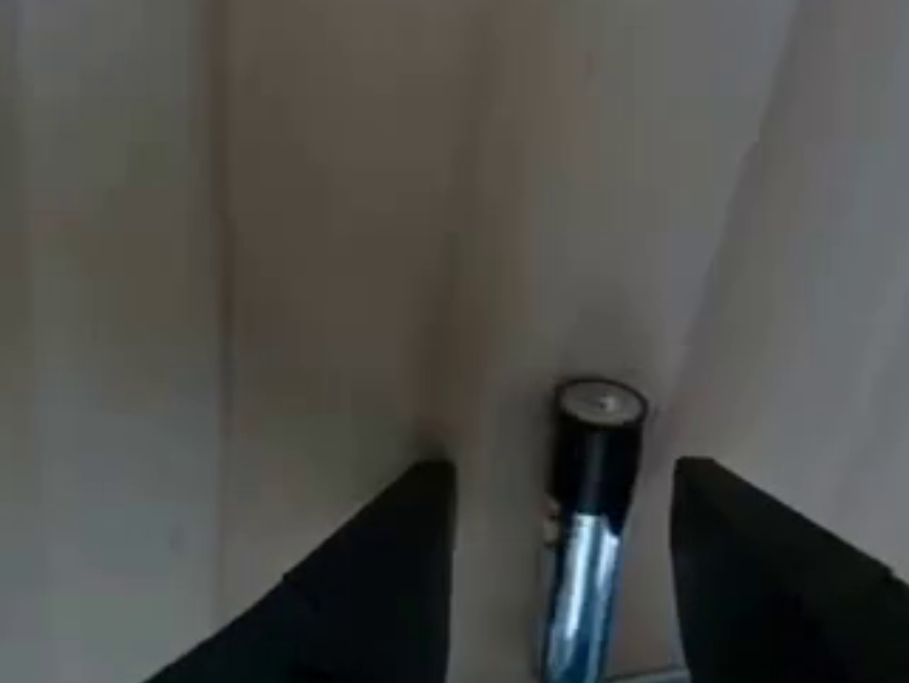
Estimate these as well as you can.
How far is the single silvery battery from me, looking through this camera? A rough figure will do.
108 millimeters

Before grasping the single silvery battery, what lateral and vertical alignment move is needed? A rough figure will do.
right by 5 millimeters, then down by 3 millimeters

